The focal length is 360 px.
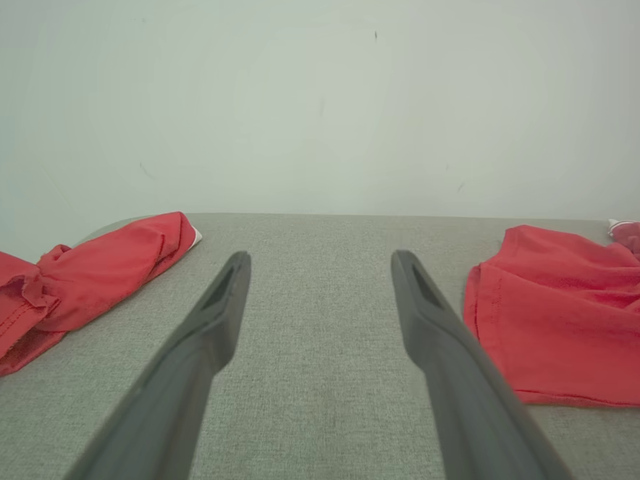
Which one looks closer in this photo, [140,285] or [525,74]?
[140,285]

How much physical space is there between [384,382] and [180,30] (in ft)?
1.943

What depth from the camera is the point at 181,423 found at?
2.49 inches

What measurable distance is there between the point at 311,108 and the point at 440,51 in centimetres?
22.7

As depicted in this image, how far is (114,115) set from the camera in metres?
0.594

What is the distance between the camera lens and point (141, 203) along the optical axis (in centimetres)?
65.7

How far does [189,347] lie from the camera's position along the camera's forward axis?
73 millimetres

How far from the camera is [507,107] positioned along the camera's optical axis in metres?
0.607

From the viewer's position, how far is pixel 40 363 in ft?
0.825

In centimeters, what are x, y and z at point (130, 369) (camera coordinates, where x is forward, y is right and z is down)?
(24.5, -13.7, 9.4)

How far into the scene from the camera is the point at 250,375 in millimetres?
242

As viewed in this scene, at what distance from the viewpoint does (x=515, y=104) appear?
606 millimetres

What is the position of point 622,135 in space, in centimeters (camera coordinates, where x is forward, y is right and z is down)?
(62.9, 55.4, -19.2)

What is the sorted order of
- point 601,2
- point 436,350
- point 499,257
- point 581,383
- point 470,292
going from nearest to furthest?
1. point 436,350
2. point 581,383
3. point 470,292
4. point 499,257
5. point 601,2

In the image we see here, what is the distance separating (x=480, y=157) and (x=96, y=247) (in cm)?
61.7

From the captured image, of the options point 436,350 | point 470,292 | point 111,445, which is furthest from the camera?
point 470,292

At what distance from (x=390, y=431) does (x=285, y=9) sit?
588 mm

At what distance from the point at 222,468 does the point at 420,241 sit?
1.033ft

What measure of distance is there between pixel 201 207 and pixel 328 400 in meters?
0.522

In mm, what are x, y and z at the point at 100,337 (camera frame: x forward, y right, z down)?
(274, -178, 79)

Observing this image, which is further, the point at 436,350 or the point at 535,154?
the point at 535,154

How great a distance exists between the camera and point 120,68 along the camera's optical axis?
22.32 inches

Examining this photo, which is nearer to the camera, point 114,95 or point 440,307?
point 440,307
